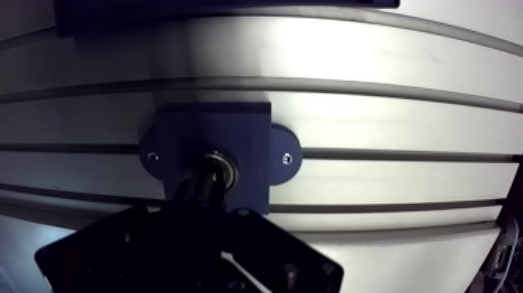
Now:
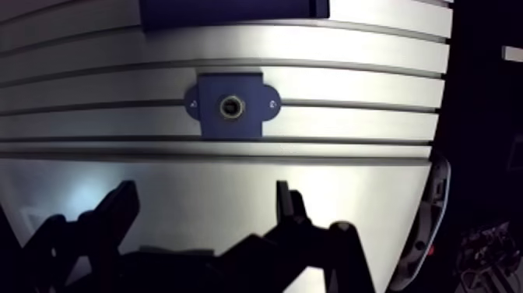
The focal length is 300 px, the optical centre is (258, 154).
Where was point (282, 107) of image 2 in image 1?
[303, 162]
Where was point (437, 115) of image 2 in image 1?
[516, 165]
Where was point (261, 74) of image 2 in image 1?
[267, 105]
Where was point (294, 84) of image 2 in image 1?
[324, 123]
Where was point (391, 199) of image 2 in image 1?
[442, 276]
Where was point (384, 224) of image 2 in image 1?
out of view
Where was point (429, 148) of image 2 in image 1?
[498, 208]
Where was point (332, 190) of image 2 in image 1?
[368, 274]
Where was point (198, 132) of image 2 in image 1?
[163, 197]
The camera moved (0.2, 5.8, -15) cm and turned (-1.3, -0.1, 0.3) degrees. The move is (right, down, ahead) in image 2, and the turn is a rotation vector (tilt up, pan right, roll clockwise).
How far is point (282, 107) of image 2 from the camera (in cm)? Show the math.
Same point in image 1: (303, 162)
Lens distortion: small
With the camera's turn undone = (303, 162) rotated by (1.3, 0.1, -0.3) degrees = (304, 155)
Parallax in y = 155 − 107 = 48 px
Pixels from centre = 155 − 154 = 1 px
Depth = (focal length × move down − pixels from centre × move ahead) / parallax = (300 × 5.8 − 1 × (-15)) / 48 = (1740 − (-15)) / 48 = 1755 / 48 = 36.6 cm
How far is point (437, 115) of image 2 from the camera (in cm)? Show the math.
Same point in image 1: (516, 165)
Lens distortion: too large to triangulate
Depth by eye ≈ 36.4 cm
